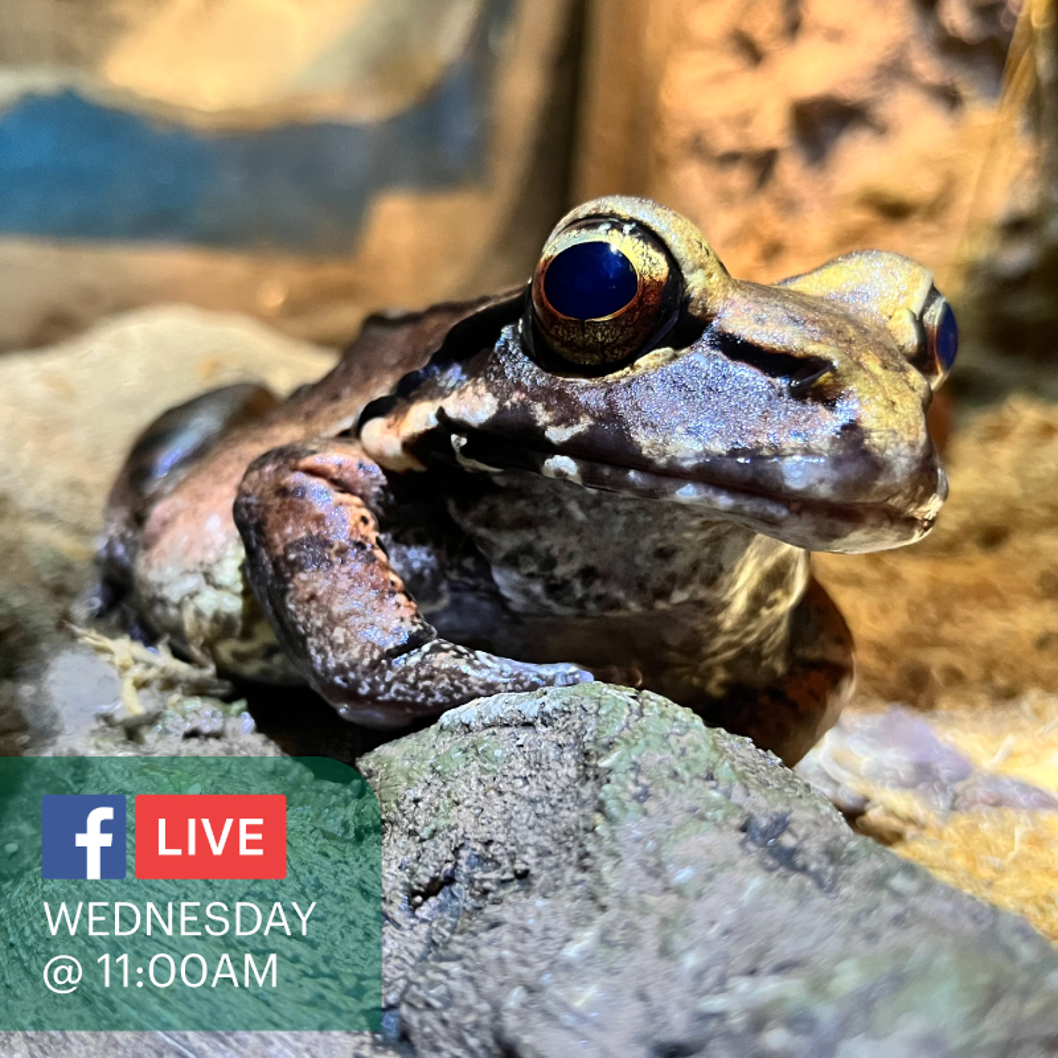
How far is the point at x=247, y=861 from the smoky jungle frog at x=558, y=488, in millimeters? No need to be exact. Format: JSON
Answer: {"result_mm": 50}
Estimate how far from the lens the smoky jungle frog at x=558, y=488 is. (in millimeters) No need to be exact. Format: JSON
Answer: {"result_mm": 140}
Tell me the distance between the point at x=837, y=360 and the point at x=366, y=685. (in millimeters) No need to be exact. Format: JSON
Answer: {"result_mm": 57}
